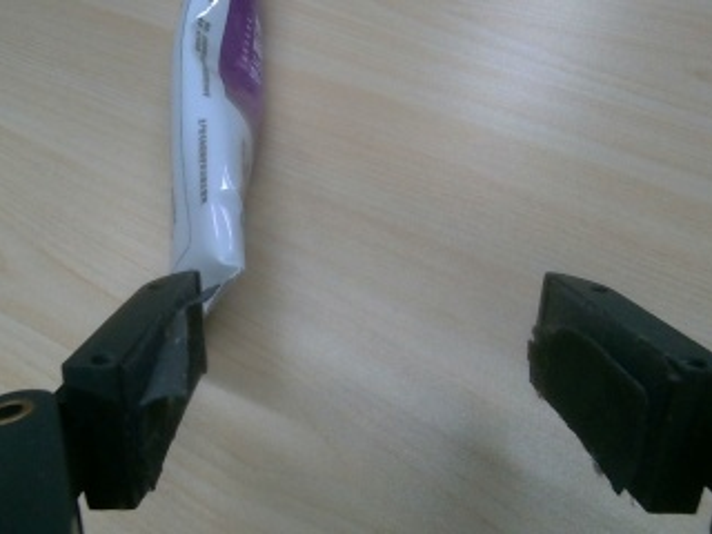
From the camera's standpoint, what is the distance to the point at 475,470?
0.124 meters

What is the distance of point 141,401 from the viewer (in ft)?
0.222

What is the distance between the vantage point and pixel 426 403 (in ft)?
0.435

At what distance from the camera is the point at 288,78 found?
0.199 metres

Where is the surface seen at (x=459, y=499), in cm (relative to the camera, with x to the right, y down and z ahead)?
(2.5, 5.7, 12.1)

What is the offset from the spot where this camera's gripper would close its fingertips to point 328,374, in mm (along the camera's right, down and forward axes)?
(-9, 24, 24)

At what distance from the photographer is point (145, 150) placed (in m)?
0.180

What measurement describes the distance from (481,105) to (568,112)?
3.2 cm

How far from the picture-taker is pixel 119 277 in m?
0.152

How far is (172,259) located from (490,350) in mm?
92

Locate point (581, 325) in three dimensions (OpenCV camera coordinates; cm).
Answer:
(3.8, 1.0, 8.4)

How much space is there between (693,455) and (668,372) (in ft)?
0.041

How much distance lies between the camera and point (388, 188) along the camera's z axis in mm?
169

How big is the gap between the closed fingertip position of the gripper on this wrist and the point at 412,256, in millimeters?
47

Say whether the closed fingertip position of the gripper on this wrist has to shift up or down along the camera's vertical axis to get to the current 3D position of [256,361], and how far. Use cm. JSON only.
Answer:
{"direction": "down", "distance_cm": 2.1}

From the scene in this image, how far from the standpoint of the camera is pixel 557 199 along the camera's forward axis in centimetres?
16.6

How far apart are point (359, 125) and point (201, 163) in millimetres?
76

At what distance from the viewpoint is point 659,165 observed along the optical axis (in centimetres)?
17.3

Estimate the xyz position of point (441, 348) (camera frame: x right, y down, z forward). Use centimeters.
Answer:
(2.4, 2.3, 14.0)

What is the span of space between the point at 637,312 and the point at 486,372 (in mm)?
63

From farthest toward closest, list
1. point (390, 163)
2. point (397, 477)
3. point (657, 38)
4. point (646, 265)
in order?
1. point (657, 38)
2. point (390, 163)
3. point (646, 265)
4. point (397, 477)

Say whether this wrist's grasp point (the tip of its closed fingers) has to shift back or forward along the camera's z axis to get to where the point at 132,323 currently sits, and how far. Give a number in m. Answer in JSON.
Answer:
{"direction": "back", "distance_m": 0.040}

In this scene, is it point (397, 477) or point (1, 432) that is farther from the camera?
point (397, 477)

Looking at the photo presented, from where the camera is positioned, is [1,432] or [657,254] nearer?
[1,432]

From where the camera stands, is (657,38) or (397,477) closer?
(397,477)

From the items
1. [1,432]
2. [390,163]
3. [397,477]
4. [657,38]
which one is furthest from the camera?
[657,38]
